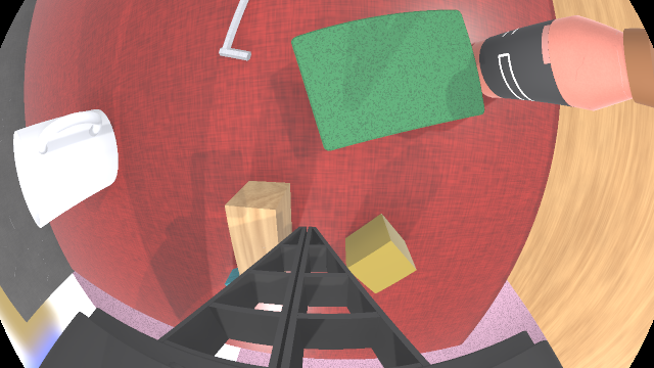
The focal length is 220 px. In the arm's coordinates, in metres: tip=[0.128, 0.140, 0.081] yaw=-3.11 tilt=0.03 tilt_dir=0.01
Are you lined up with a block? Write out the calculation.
Block: pixel (258, 220)
Going straight down, the gripper lands at: (320, 178)
Offset right in the image ~ -0.033 m
Offset up in the image ~ -0.011 m
Image right, in the arm's axes = (cos(yaw), sin(yaw)) = (cos(-3.11), sin(-3.11)) = (-1.000, -0.032)
Image up, in the arm's axes = (-sin(yaw), cos(yaw)) = (0.032, -1.000)
Move = offset right * image right + offset up * image up = -0.033 * (-1.000, -0.032) + (-0.011) * (0.032, -1.000) = (0.033, 0.012) m
Target = tip + move = (0.128, 0.140) + (0.033, 0.012) = (0.161, 0.152) m
Distance to move = sqrt(0.033**2 + 0.012**2) = 0.035 m
Lined up (within 0.02 m)? 0.035 >= 0.02, so no
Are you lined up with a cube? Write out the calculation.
Cube: pixel (378, 255)
Going straight down, the gripper lands at: (320, 178)
Offset right in the image ~ 0.040 m
Offset up in the image ~ -0.039 m
Image right, in the arm's axes = (cos(yaw), sin(yaw)) = (cos(-3.11), sin(-3.11)) = (-1.000, -0.032)
Image up, in the arm's axes = (-sin(yaw), cos(yaw)) = (0.032, -1.000)
Move = offset right * image right + offset up * image up = 0.040 * (-1.000, -0.032) + (-0.039) * (0.032, -1.000) = (-0.041, 0.038) m
Target = tip + move = (0.128, 0.140) + (-0.041, 0.038) = (0.087, 0.178) m
Distance to move = sqrt((-0.041)**2 + 0.038**2) = 0.056 m
Lined up (within 0.02 m)? 0.056 >= 0.02, so no
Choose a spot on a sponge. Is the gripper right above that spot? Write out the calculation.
Sponge: pixel (388, 75)
Going straight down, the gripper lands at: (320, 178)
Offset right in the image ~ 0.037 m
Offset up in the image ~ 0.066 m
Image right, in the arm's axes = (cos(yaw), sin(yaw)) = (cos(-3.11), sin(-3.11)) = (-1.000, -0.032)
Image up, in the arm's axes = (-sin(yaw), cos(yaw)) = (0.032, -1.000)
Move = offset right * image right + offset up * image up = 0.037 * (-1.000, -0.032) + 0.066 * (0.032, -1.000) = (-0.035, -0.067) m
Target = tip + move = (0.128, 0.140) + (-0.035, -0.067) = (0.093, 0.073) m
Distance to move = sqrt((-0.035)**2 + (-0.067)**2) = 0.076 m
Lined up (within 0.02 m)? 0.076 >= 0.02, so no
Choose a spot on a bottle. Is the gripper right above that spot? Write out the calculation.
Bottle: pixel (533, 79)
Going straight down, the gripper lands at: (320, 178)
Offset right in the image ~ 0.111 m
Offset up in the image ~ 0.076 m
Image right, in the arm's axes = (cos(yaw), sin(yaw)) = (cos(-3.11), sin(-3.11)) = (-1.000, -0.032)
Image up, in the arm's axes = (-sin(yaw), cos(yaw)) = (0.032, -1.000)
Move = offset right * image right + offset up * image up = 0.111 * (-1.000, -0.032) + 0.076 * (0.032, -1.000) = (-0.109, -0.080) m
Target = tip + move = (0.128, 0.140) + (-0.109, -0.080) = (0.019, 0.060) m
Distance to move = sqrt((-0.109)**2 + (-0.080)**2) = 0.135 m
Lined up (within 0.02 m)? 0.135 >= 0.02, so no
